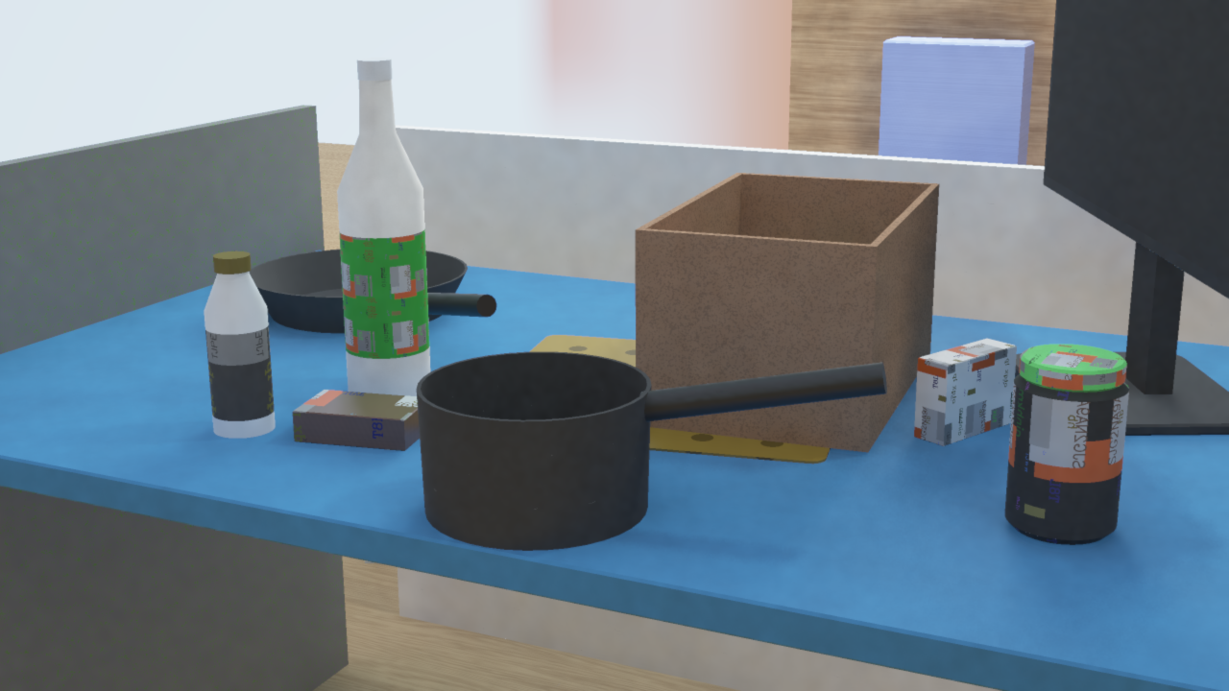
Depth of the bottle at 238,350 from the viewer? Reply in plain English.
Maybe 1.28 m.
Estimate the distance from the camera to pixel 271,482. Reply in plain English.
Its depth is about 1.20 m.
What's the camera depth reading for pixel 309,421? Reply in plain English.
The camera is 1.28 m from pixel 309,421.
Does the camera see the box at 358,420 at a greater distance than the pot at 570,457? (yes/no)
Yes.
In this picture, how far from the camera is pixel 606,160? Reply in plain English.
1.99 m.
